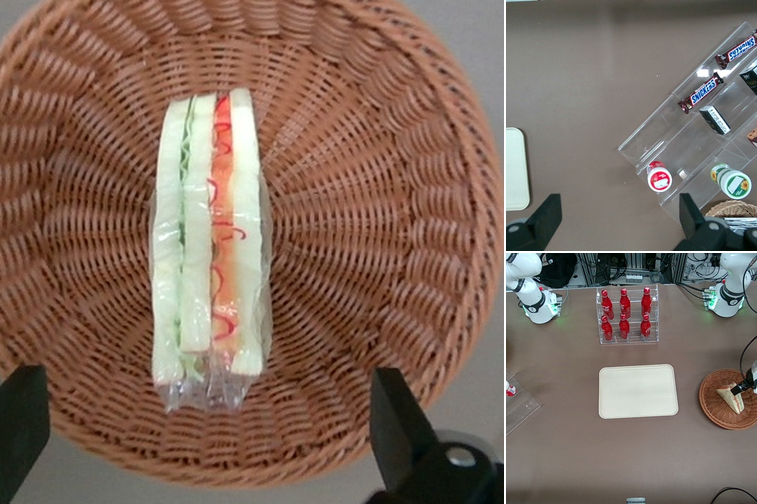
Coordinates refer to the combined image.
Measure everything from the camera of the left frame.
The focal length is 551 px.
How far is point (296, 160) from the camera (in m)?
0.317
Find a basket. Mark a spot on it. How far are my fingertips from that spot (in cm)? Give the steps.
Where the fingertips would meet: pixel (213, 376), depth: about 16.3 cm
Basket: pixel (81, 136), depth: about 32.0 cm
Forward = object depth - fingertip depth = 32.0 - 16.3 = 15.7 cm
Right of the fingertips: about -8.9 cm
Down from the fingertips: about -8.9 cm
Straight-line distance = sqrt(forward^2 + right^2 + down^2) = sqrt(15.7^2 + (-8.9)^2 + (-8.9)^2) = 20.1 cm
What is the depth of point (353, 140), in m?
0.317
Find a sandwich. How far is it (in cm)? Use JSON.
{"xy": [208, 257], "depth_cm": 23.9}
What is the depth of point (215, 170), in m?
0.252
